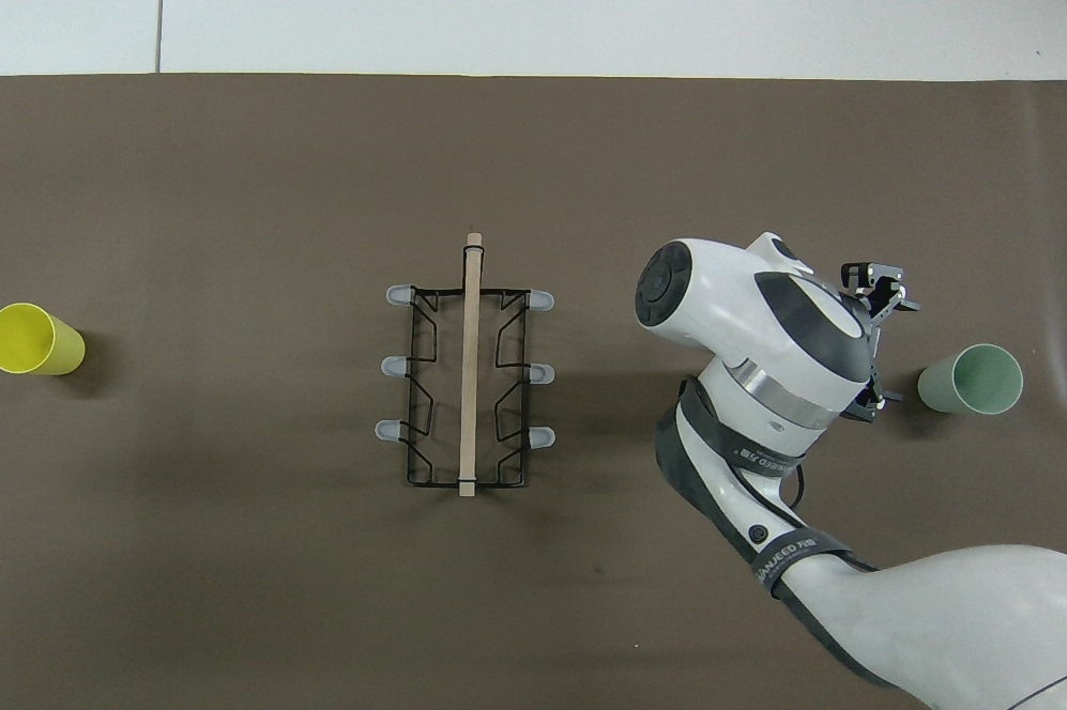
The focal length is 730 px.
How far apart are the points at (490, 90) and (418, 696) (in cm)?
71.7
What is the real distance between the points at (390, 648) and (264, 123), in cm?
63.8
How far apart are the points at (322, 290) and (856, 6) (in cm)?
75.5
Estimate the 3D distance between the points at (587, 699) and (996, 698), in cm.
51.6
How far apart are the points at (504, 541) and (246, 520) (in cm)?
29.7
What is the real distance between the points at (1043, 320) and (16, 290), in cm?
122.0
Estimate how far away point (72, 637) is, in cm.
81.7
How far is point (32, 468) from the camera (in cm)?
84.3
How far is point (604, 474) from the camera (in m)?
0.85
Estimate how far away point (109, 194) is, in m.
0.88
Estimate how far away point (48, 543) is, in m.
0.83
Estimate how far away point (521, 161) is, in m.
0.89
